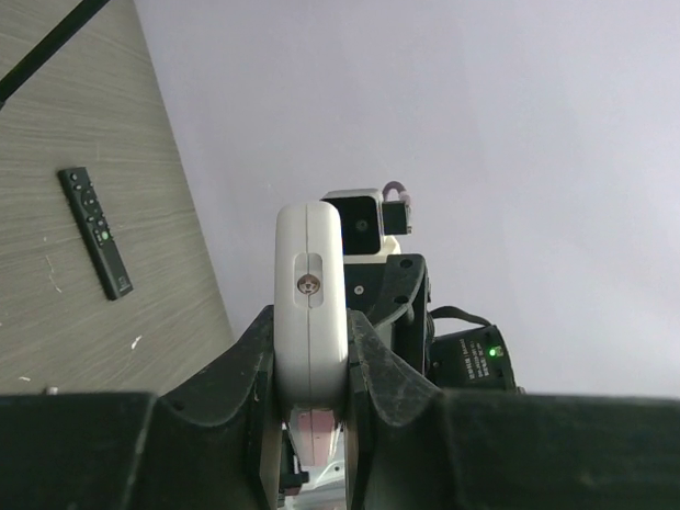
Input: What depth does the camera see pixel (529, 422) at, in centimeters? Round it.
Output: It's 3 cm away.
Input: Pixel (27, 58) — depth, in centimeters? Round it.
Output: Pixel (27, 58) sits about 39 cm away.
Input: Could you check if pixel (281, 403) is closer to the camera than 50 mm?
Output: no
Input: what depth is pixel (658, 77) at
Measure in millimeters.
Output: It's 753 mm away.
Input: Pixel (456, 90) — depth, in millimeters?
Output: 778 mm, roughly.
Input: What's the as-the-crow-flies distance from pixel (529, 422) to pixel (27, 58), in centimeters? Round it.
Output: It's about 49 cm.
